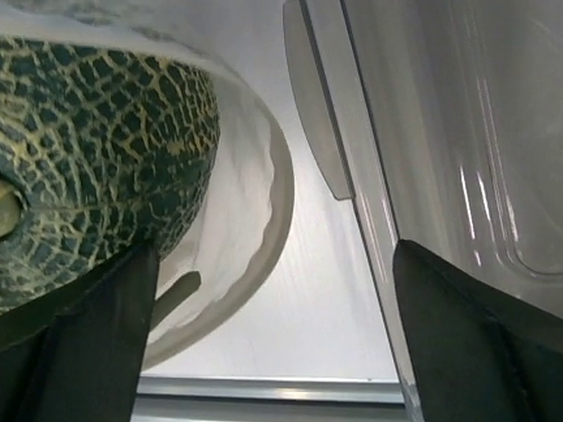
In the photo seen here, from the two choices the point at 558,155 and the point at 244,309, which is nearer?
the point at 558,155

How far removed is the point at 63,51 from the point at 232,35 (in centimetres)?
18.6

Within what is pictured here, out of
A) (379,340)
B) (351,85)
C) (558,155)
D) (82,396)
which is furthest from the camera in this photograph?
(379,340)

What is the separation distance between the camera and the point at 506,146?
288 millimetres

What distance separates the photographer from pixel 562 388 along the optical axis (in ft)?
0.207

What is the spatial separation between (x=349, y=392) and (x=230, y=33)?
0.268 metres

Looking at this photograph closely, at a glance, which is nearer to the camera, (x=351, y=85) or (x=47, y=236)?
(x=47, y=236)

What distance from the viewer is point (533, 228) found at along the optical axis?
0.301 metres

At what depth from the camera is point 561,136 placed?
0.277 metres

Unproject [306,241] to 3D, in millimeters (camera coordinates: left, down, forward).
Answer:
(-17, 20, 347)

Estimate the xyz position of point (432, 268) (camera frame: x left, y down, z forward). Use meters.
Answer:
(-0.035, 0.013, 0.118)

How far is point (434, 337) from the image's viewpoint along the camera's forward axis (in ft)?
0.375

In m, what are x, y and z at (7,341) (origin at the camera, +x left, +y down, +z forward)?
(0.042, 0.020, 0.079)

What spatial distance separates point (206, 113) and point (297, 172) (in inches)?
6.28

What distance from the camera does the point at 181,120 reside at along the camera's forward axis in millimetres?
162

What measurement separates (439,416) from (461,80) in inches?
8.51

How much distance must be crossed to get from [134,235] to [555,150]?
239 mm

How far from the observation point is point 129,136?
14.6 centimetres

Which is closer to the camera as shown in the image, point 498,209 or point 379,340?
point 498,209

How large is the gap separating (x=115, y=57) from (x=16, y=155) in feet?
0.126

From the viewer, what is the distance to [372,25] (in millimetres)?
283

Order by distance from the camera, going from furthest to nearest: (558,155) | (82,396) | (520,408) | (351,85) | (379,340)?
(379,340), (558,155), (351,85), (82,396), (520,408)

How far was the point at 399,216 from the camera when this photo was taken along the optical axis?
1.055 ft
